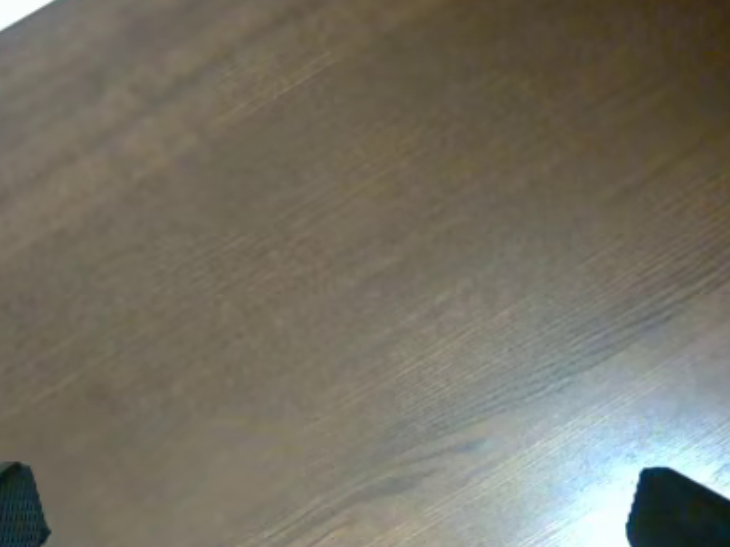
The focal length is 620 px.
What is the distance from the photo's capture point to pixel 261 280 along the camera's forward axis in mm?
417

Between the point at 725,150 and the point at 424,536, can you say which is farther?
the point at 725,150

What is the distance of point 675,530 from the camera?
85 mm

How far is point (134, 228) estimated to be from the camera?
0.416 meters

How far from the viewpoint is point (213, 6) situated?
43.6cm

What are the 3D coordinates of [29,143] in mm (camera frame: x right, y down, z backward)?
(-236, -92, -417)

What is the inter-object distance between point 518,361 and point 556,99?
18.7 centimetres

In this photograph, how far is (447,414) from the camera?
0.415 meters

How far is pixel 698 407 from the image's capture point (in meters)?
0.426

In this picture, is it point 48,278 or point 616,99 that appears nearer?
point 48,278

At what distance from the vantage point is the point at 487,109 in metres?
0.440

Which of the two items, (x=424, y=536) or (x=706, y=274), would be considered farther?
(x=706, y=274)

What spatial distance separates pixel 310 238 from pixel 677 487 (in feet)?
1.148

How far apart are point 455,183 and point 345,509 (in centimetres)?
23.2

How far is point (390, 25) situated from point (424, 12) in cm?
2.7

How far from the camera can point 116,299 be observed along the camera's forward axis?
0.410 meters

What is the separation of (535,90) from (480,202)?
0.091 m

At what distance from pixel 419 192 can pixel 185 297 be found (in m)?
0.176

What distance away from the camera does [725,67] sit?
454mm

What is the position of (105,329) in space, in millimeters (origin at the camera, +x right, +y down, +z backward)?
(-176, 38, -407)

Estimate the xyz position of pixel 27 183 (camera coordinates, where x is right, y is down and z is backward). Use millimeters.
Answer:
(-235, -63, -414)
